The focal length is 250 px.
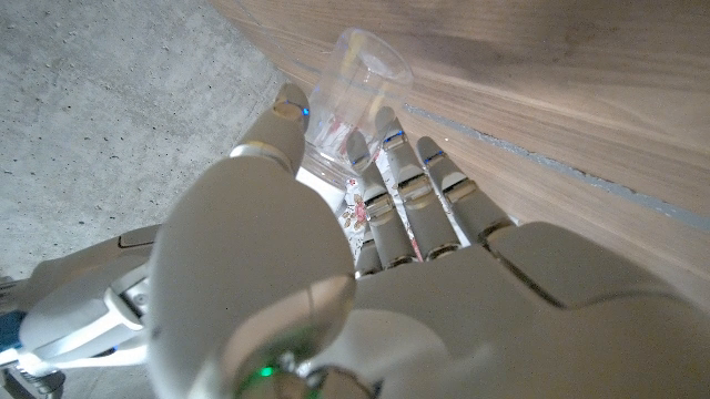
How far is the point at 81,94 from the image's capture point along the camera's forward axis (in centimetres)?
50.6

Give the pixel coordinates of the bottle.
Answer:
(346, 105)

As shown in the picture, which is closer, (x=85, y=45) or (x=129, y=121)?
(x=85, y=45)

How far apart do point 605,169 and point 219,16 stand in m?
0.74

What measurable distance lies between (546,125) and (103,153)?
810 mm

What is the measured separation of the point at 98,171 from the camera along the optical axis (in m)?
0.58

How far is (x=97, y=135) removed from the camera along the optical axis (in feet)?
1.80

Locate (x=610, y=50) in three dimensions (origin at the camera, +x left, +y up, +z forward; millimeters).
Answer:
(-113, 62, 107)

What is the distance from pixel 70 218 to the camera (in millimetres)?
590

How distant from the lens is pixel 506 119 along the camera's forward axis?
7.88 inches

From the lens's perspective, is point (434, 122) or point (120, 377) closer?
point (434, 122)

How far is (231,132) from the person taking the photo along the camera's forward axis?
0.72 meters

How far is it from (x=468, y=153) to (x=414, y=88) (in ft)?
0.38

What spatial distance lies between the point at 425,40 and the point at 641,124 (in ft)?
0.43

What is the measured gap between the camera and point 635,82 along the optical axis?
112 millimetres

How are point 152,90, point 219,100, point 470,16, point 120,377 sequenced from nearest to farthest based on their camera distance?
point 470,16, point 152,90, point 219,100, point 120,377

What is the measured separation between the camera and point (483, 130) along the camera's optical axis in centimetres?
24.1

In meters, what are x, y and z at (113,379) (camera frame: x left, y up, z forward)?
(0.832, -0.563, 0.872)
